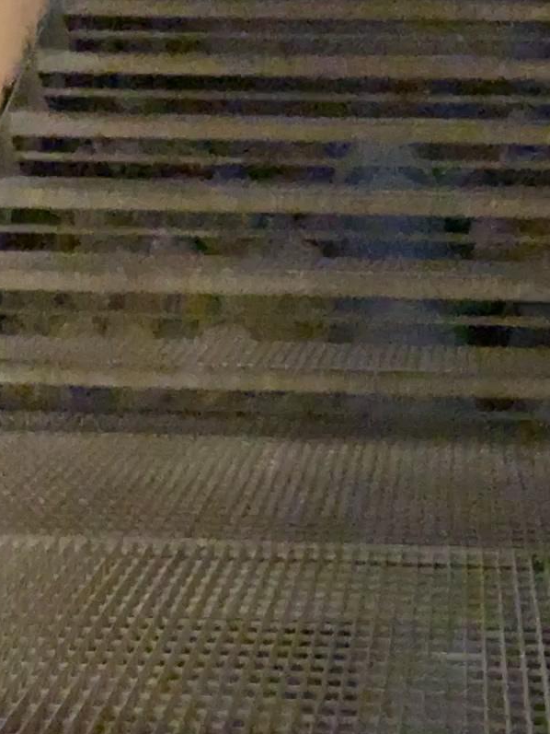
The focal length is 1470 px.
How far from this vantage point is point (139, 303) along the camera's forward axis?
3.58 metres

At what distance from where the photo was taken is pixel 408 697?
6.54ft

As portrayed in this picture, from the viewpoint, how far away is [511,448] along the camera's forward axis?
308cm

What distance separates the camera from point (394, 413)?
129 inches

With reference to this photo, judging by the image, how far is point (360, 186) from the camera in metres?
3.78

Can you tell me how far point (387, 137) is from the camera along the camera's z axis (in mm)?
3920

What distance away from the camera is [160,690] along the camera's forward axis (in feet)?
6.61

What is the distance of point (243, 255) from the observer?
3668 millimetres

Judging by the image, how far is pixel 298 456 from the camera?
9.92 feet
